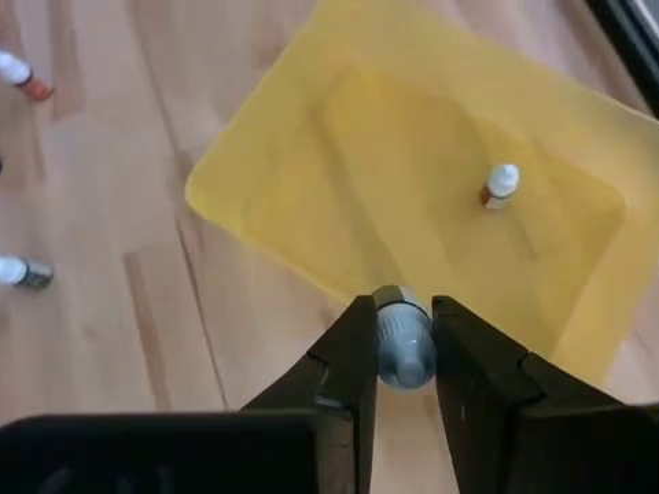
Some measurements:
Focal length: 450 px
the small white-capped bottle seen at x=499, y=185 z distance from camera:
10.8 inches
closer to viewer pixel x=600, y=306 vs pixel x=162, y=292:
Pixel x=600, y=306
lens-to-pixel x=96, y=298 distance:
13.2 inches
